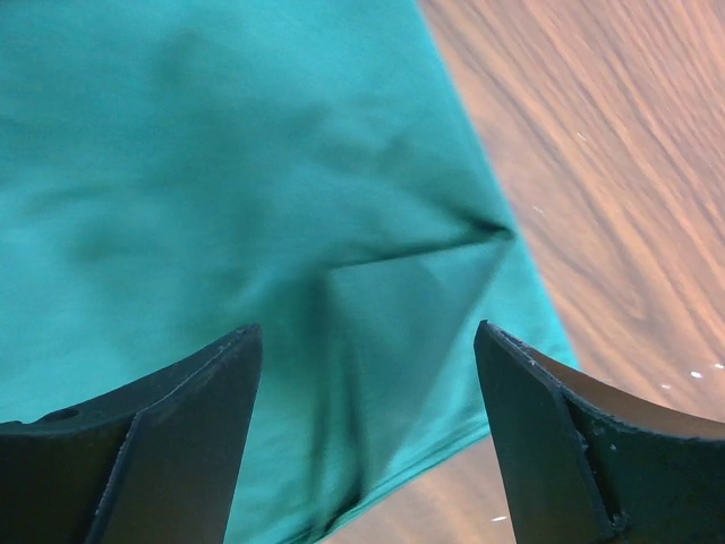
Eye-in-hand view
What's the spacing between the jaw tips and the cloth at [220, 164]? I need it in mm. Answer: 83 millimeters
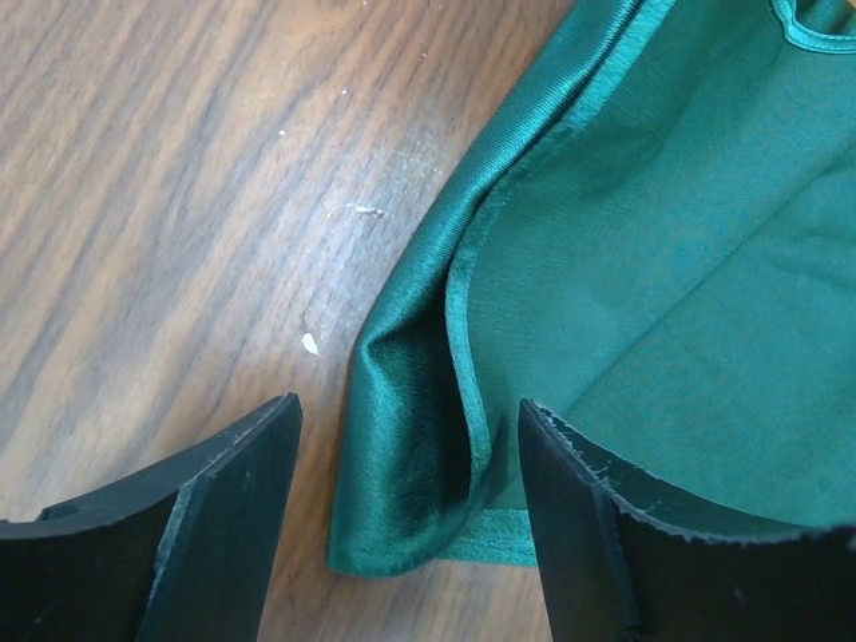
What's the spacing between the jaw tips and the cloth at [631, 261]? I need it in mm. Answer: 100 millimeters
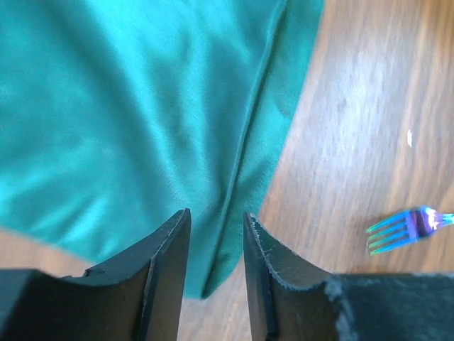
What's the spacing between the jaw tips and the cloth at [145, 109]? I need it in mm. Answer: 112 millimeters
